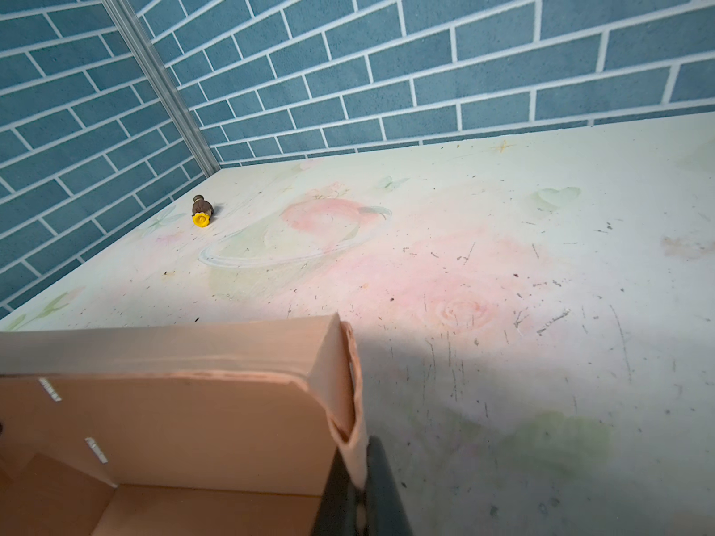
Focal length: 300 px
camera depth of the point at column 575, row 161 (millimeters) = 319
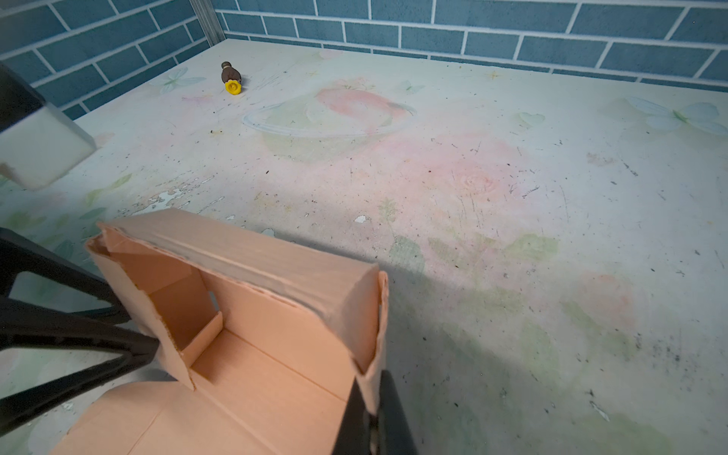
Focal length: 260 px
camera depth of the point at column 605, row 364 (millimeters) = 182
